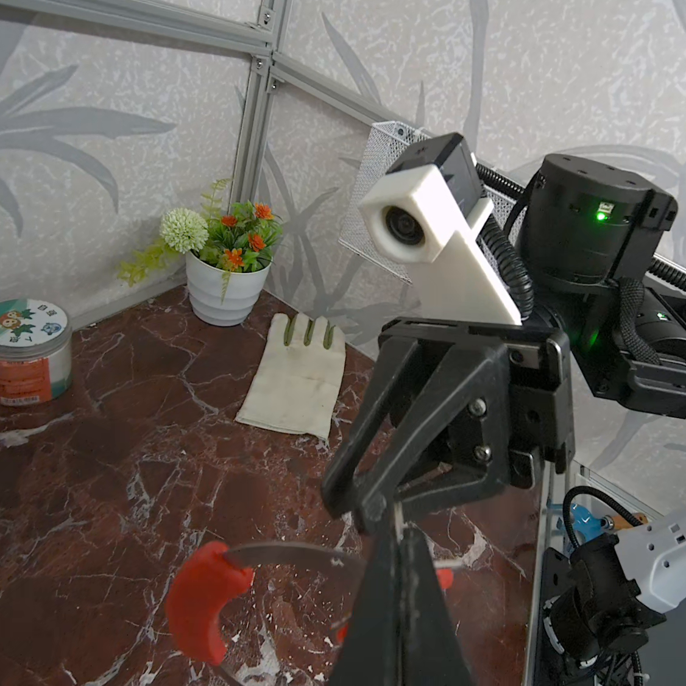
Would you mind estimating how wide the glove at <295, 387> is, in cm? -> 13 cm
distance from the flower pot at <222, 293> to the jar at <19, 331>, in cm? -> 24 cm
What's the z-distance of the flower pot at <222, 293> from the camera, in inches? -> 25 in
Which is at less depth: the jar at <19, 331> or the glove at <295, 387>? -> the jar
